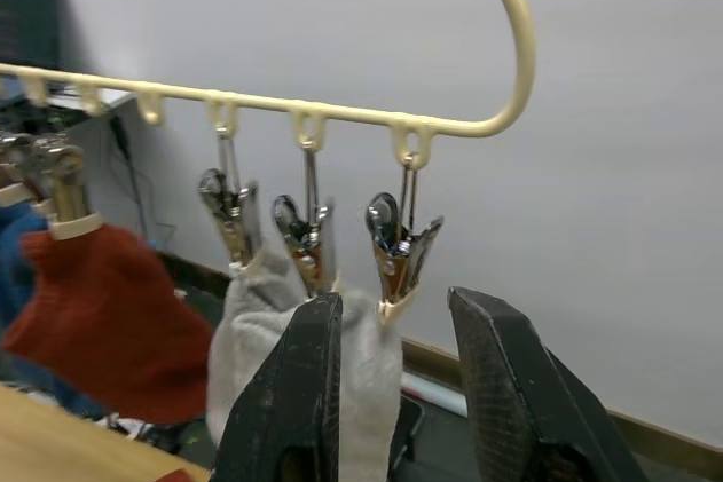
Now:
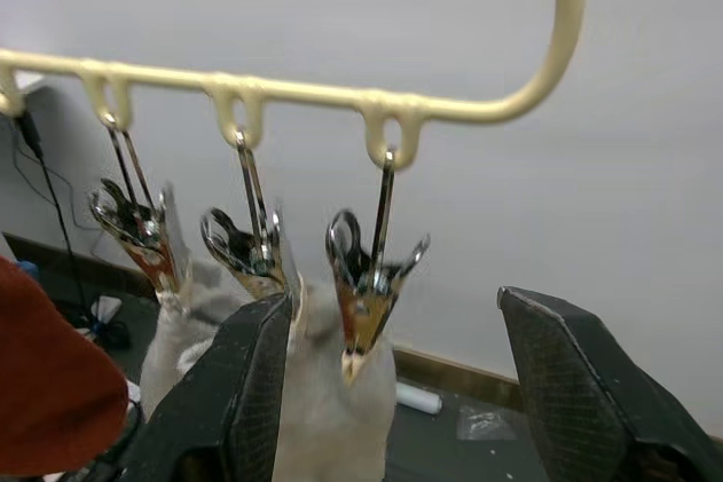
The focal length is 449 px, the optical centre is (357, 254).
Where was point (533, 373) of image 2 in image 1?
on the gripper
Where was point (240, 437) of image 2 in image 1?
on the gripper
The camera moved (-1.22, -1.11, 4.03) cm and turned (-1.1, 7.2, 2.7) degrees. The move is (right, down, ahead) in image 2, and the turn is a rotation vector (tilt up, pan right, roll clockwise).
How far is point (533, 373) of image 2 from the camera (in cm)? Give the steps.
In image 1: it moves with the camera, so can't triangulate
Depth ≈ 8.7 cm
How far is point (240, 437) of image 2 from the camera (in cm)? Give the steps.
In image 1: it moves with the camera, so can't triangulate
Depth ≈ 6.5 cm
